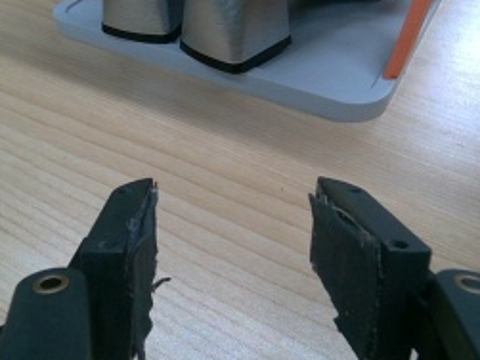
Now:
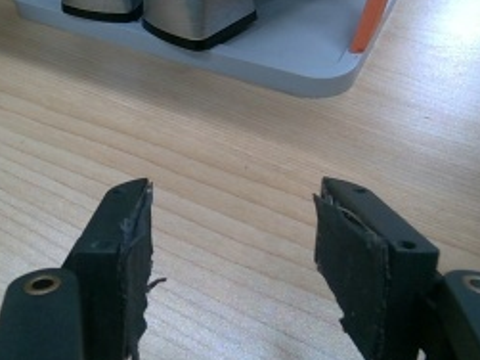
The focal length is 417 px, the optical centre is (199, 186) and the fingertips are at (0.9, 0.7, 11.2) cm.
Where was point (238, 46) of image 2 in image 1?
[273, 70]
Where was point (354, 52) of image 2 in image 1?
[388, 79]
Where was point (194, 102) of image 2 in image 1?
[230, 123]
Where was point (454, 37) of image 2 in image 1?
out of view
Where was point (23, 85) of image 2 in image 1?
[65, 102]
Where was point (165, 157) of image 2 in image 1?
[202, 177]
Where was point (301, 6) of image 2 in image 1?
[334, 31]
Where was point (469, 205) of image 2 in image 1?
out of view
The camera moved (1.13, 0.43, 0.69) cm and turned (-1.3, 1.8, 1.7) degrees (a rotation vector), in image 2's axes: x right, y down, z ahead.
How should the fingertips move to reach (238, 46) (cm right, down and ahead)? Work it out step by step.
In image 1: (273, 70)
Lens distortion: small
Corrected for the turn = (273, 70) rotated by (1.3, -1.8, -1.7) degrees = (256, 58)
Disparity in x = 256 - 238 = 18 px
Pixels from centre = 256 - 199 = 57 px
Depth = (focal length * move right - pixels from centre * move ahead) / disparity = (417 * 1.13 - 57 * 0.69) / 18 = (471.21 - 39.33) / 18 = 431.88 / 18 = 24.0 cm
Right of the camera = (x - centre x) * depth / focal length = (238 - 199) * 24.0 / 417 = 2.2 cm
Down from the camera = (y - centre y) * depth / focal length = (46 - 186) * 24.0 / 417 = -8.1 cm
Offset = (right, down, depth) - fingertips = (2.2, -8.1, 24.0) - (0.9, 0.7, 11.2) = (1.3, -8.8, 12.8) cm
Between the fingers? no
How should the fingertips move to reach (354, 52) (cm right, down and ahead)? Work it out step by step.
In image 1: (388, 79)
Lens distortion: small
Corrected for the turn = (388, 79) rotated by (1.3, -1.8, -1.7) degrees = (370, 65)
Disparity in x = 370 - 354 = 16 px
Pixels from centre = 370 - 199 = 171 px
Depth = (focal length * move right - pixels from centre * move ahead) / disparity = (417 * 1.13 - 171 * 0.69) / 16 = (471.21 - 117.99) / 16 = 353.22 / 16 = 22.1 cm
Right of the camera = (x - centre x) * depth / focal length = (354 - 199) * 22.1 / 417 = 8.2 cm
Down from the camera = (y - centre y) * depth / focal length = (52 - 186) * 22.1 / 417 = -7.1 cm
Offset = (right, down, depth) - fingertips = (8.2, -7.1, 22.1) - (0.9, 0.7, 11.2) = (7.3, -7.8, 10.9) cm
Between the fingers? no
